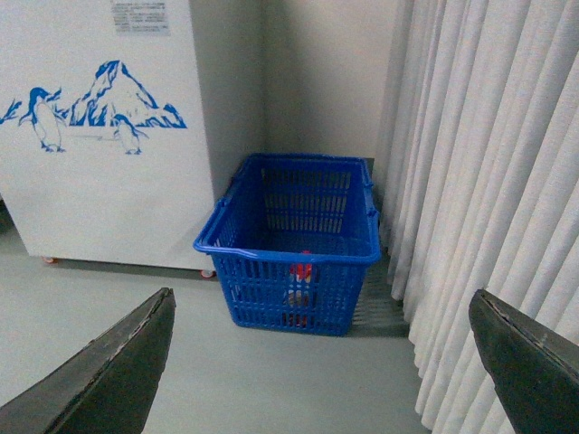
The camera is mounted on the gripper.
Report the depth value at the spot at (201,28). 25.5 inches
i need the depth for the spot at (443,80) 22.2 inches
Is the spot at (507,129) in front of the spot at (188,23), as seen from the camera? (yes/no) yes
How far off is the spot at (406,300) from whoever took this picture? 30.8 inches
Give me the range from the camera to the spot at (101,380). 2.7 inches
